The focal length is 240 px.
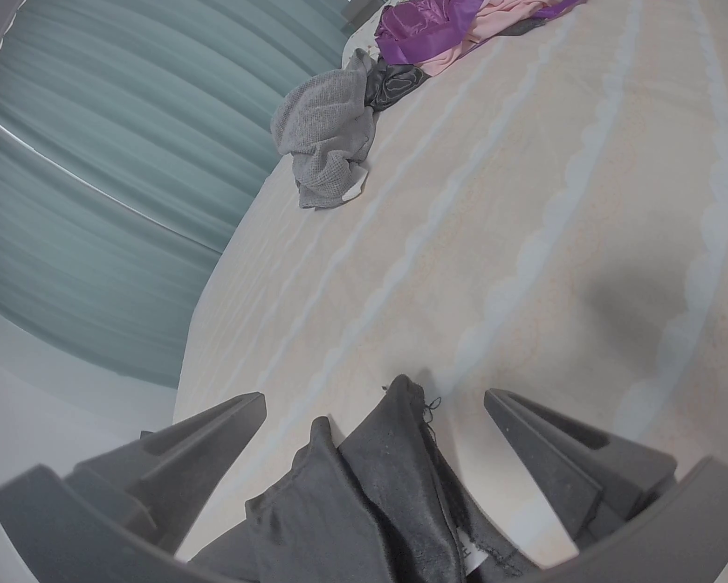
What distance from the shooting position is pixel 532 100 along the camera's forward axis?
124 millimetres

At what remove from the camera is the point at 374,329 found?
16.5 centimetres

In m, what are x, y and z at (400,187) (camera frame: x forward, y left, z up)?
(0.204, -0.033, 0.093)

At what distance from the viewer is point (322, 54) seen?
3.216ft

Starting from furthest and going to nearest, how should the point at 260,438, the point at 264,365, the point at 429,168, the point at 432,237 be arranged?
the point at 264,365, the point at 260,438, the point at 429,168, the point at 432,237

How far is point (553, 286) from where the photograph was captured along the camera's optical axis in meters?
0.092

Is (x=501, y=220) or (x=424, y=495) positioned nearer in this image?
(x=424, y=495)

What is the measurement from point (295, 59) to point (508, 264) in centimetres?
154.9

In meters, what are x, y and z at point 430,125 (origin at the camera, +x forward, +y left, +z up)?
(0.208, -0.067, 0.168)

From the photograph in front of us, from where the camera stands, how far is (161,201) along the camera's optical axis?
1.082 metres

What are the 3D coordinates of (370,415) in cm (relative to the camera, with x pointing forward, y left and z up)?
(12.5, -0.3, -6.8)

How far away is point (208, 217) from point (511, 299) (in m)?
1.585

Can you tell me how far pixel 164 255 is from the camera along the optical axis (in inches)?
49.61

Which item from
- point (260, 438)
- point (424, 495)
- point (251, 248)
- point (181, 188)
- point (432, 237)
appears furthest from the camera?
point (181, 188)

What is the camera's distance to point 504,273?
0.112 m

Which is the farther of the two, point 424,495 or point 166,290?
point 166,290

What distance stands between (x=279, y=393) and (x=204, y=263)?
1541 millimetres

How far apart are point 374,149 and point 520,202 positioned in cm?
22.2

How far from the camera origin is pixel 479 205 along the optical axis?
136 millimetres

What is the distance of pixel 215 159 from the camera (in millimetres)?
1094

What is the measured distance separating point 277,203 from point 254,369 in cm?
42.8

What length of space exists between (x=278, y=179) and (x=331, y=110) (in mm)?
531

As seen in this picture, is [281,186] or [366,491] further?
[281,186]
